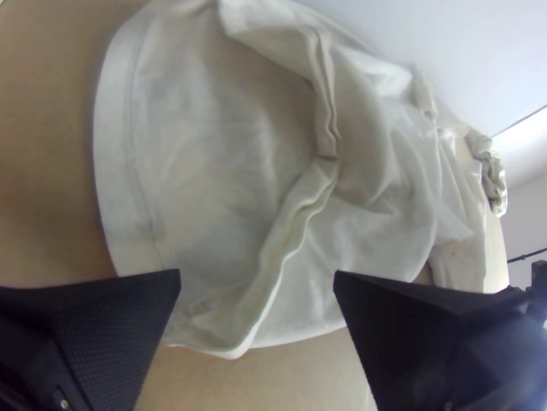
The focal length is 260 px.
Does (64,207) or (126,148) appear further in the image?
(126,148)

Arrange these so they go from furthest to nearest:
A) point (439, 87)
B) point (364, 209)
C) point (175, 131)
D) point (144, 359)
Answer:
point (439, 87) > point (364, 209) > point (175, 131) > point (144, 359)

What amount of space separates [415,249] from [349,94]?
13.8 cm

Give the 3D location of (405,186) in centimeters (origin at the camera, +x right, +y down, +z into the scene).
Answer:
(13.7, -2.0, 24.7)

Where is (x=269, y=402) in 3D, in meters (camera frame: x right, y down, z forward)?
(0.000, 0.126, 0.134)

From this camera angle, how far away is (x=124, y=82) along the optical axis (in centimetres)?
15.4

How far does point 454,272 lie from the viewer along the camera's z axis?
12.12 inches

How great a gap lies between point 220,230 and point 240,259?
0.022 m

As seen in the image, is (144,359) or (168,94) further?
(168,94)

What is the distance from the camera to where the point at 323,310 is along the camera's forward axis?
0.149m

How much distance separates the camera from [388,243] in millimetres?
201

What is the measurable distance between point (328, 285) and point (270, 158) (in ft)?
0.330

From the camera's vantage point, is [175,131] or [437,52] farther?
[437,52]

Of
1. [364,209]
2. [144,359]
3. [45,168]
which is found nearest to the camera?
[144,359]

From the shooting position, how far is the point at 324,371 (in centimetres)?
16.2

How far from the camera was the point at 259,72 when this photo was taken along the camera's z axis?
0.743ft

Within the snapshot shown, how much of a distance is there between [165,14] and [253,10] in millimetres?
125

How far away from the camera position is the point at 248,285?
0.151 metres

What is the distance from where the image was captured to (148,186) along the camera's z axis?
0.143 metres

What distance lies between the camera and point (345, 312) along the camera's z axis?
9.3cm

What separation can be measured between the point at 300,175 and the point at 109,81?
165mm

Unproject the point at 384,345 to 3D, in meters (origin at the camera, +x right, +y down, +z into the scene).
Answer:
(0.035, 0.043, 0.068)

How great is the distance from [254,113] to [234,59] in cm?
6.5
